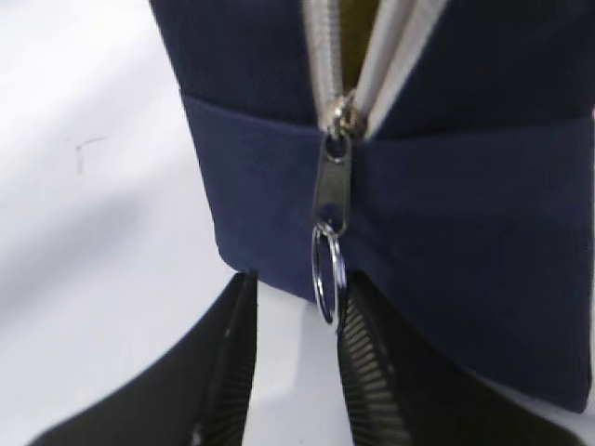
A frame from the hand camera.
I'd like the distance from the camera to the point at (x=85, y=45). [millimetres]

Close to 410 millimetres.

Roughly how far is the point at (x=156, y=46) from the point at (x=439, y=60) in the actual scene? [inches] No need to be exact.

Roughly 14 inches in a straight line.

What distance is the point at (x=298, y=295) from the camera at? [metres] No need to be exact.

I'd say 0.18 metres.

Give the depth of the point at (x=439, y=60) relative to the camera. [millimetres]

Its depth is about 76 millimetres.

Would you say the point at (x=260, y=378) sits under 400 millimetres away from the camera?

Yes.

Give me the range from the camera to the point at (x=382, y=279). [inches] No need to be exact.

Estimated at 5 inches.

